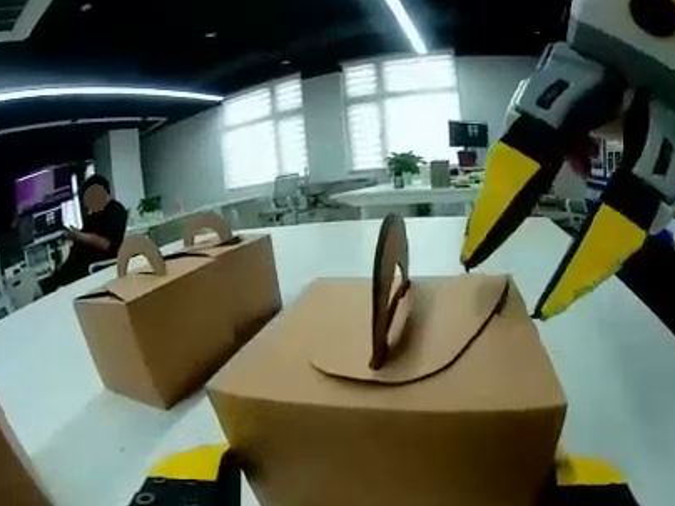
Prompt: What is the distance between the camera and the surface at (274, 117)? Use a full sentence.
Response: Measured from the camera, the surface at (274, 117) is 5156 millimetres away.

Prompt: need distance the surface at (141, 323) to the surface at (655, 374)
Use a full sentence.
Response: As the crow flies, the surface at (141, 323) to the surface at (655, 374) is 347 millimetres.

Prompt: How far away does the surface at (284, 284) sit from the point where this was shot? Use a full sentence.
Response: From where the picture was taken, the surface at (284, 284) is about 468 millimetres away.

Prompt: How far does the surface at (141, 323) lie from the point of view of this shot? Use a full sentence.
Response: In camera coordinates, the surface at (141, 323) has a depth of 199 millimetres.

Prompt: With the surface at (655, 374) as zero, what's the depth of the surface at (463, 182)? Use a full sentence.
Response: From the viewpoint, the surface at (463, 182) is farther than the surface at (655, 374) by approximately 2264 millimetres.

